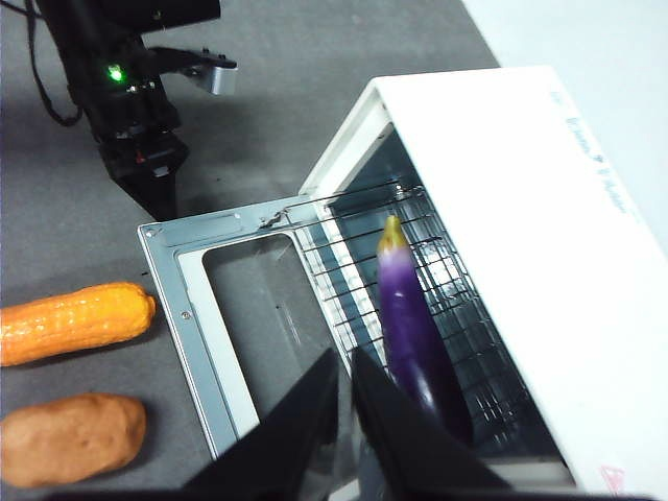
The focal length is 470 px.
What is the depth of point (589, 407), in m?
0.29
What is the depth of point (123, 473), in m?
0.35
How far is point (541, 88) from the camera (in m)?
0.42
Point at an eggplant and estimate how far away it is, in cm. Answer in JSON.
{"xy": [421, 367], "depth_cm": 36.1}
